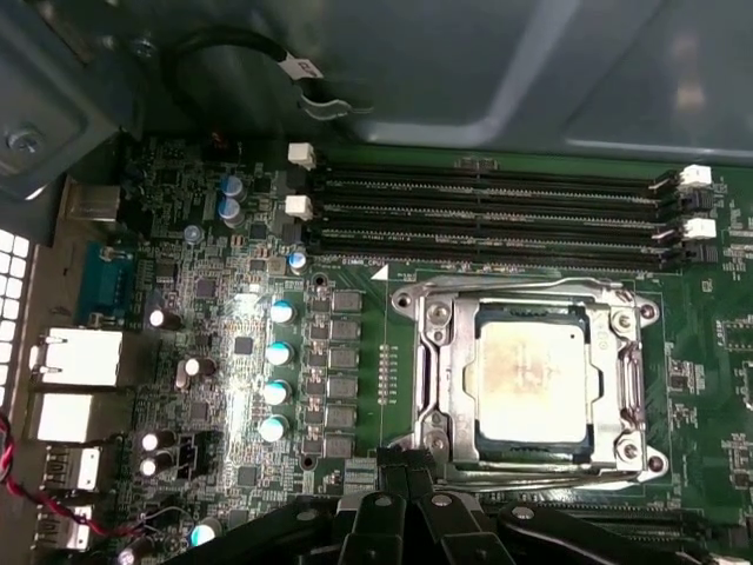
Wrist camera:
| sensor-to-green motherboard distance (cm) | 17.1 |
